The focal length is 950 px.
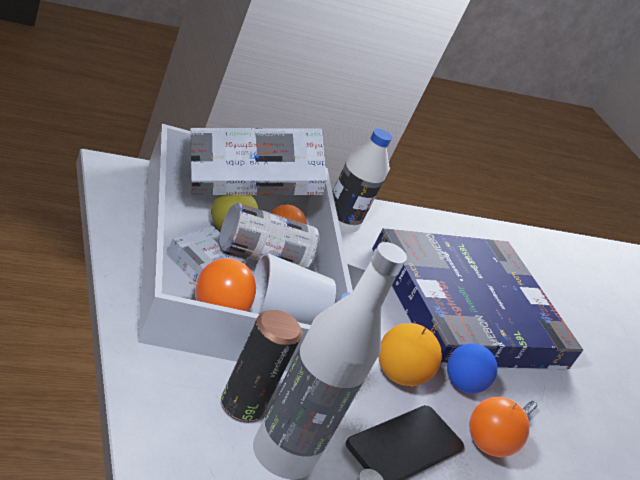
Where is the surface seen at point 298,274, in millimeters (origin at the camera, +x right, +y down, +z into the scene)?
(-27, 44, 1196)

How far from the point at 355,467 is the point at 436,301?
1.078 ft

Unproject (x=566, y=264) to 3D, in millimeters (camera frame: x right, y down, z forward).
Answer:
(432, 43, 1662)

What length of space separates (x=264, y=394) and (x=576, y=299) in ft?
2.359

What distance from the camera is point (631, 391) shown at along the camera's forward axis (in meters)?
1.429

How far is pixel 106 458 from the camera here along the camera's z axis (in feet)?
3.270

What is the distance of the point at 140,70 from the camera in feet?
11.803

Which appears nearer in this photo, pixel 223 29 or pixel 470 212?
pixel 223 29

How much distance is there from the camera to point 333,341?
940 mm

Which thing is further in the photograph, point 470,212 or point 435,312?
point 470,212

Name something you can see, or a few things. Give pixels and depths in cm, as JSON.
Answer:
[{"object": "phone", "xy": [405, 444], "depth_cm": 114.4}, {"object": "box", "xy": [257, 161], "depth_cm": 130.4}]

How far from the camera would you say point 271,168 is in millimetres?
1301

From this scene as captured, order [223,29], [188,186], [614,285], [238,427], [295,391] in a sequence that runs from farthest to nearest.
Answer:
[223,29] > [614,285] > [188,186] > [238,427] > [295,391]

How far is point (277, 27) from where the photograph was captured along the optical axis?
2177 millimetres

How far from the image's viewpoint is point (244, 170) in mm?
1294

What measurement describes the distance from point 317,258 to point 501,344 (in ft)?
0.944

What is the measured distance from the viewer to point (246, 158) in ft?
4.280

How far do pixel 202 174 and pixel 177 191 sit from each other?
117 millimetres
